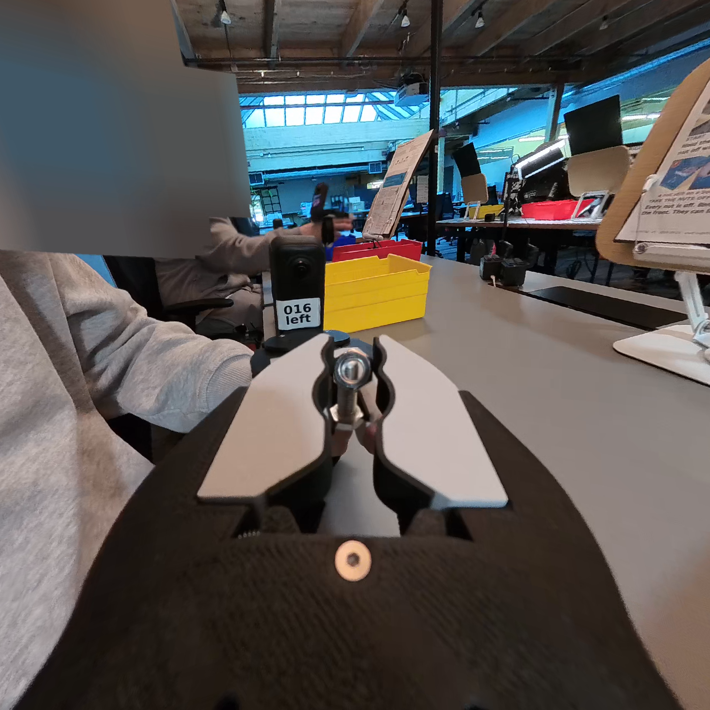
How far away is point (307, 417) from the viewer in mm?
84

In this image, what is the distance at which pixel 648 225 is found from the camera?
0.352 m

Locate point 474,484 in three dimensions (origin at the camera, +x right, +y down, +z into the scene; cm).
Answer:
(2.7, 2.9, 6.8)

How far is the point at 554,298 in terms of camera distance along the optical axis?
636 mm

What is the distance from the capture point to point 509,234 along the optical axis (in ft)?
7.585

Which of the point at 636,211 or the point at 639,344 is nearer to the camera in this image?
the point at 636,211

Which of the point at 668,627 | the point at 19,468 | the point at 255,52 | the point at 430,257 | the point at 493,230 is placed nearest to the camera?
the point at 668,627

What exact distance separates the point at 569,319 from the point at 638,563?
45.0 cm

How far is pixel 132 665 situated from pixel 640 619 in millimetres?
248

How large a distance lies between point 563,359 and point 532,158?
7.133 feet

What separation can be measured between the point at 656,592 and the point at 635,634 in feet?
0.677

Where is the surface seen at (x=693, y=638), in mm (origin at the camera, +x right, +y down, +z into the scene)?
(176, 147, 155)

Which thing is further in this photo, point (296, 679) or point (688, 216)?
point (688, 216)

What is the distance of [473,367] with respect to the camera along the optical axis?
0.419 m

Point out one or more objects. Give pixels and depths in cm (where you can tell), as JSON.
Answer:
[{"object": "bolt", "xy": [345, 395], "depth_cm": 14.1}, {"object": "red bin", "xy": [376, 249]}, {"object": "document stand", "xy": [668, 192], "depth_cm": 34.1}]

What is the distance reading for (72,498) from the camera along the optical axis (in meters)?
0.196

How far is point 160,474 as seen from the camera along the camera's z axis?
6.8cm

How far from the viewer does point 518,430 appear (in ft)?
0.992
